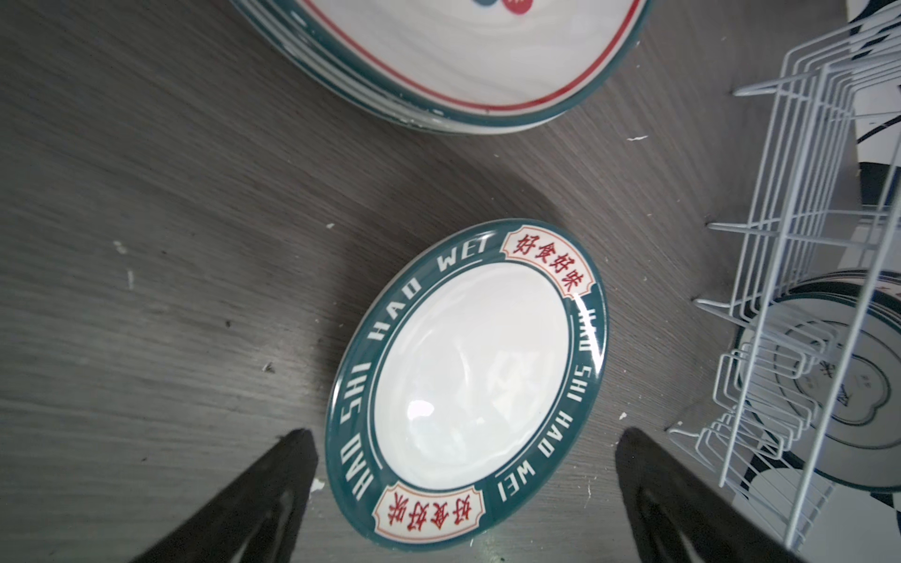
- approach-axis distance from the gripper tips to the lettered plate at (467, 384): 66 mm
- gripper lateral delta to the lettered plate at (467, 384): right 5 mm
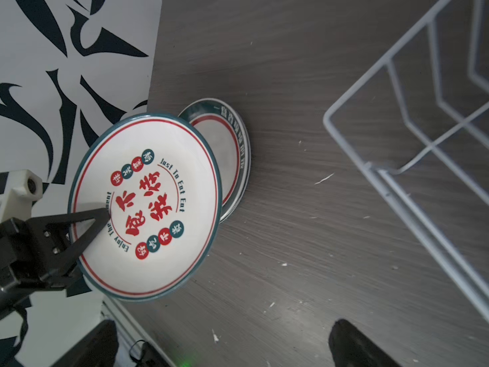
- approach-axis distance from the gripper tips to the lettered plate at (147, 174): 195 mm
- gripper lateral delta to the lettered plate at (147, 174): left 100 mm
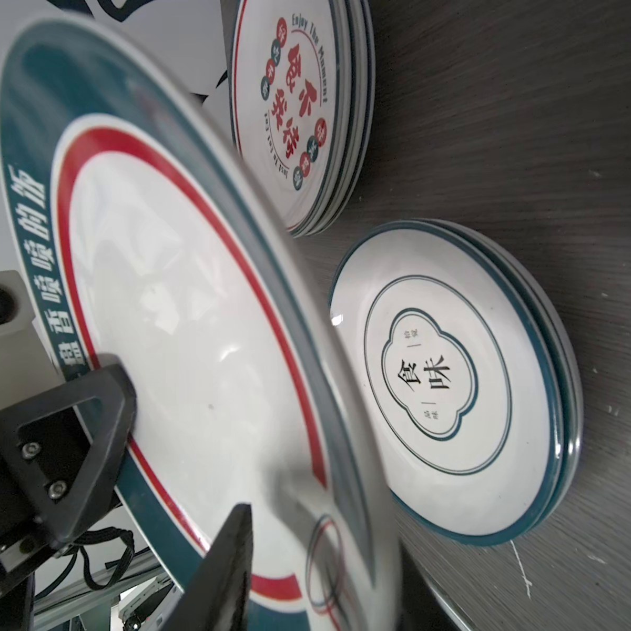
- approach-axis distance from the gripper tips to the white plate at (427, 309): 124 mm
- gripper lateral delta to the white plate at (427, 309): right 65 mm
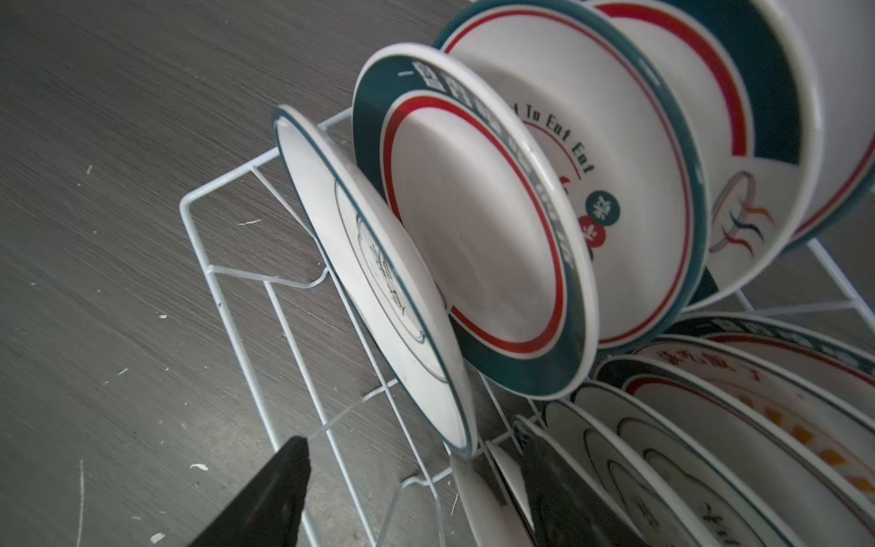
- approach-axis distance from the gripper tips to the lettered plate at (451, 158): 98 mm
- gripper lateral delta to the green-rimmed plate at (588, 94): right 76 mm
